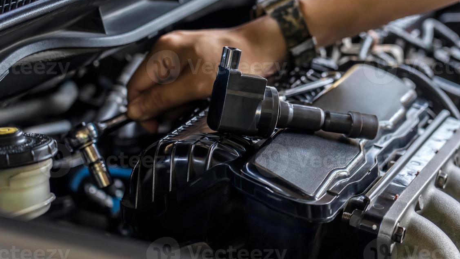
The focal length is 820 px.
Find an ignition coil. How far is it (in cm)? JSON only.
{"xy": [271, 111], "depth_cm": 76.0}
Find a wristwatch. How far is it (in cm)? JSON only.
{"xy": [288, 22], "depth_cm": 94.1}
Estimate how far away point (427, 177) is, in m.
0.793
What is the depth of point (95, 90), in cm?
101.5
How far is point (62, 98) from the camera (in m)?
0.930
